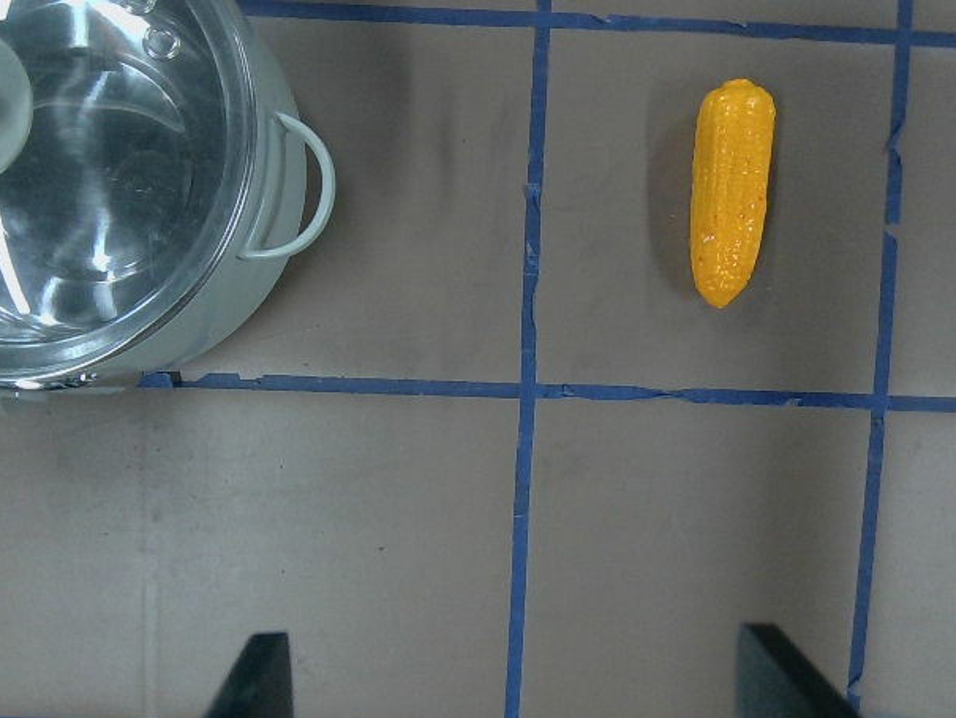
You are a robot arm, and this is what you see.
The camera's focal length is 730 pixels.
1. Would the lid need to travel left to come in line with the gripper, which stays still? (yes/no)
no
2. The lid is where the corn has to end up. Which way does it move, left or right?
left
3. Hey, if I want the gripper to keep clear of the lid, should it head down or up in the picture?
down
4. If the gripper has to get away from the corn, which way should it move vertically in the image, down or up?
down
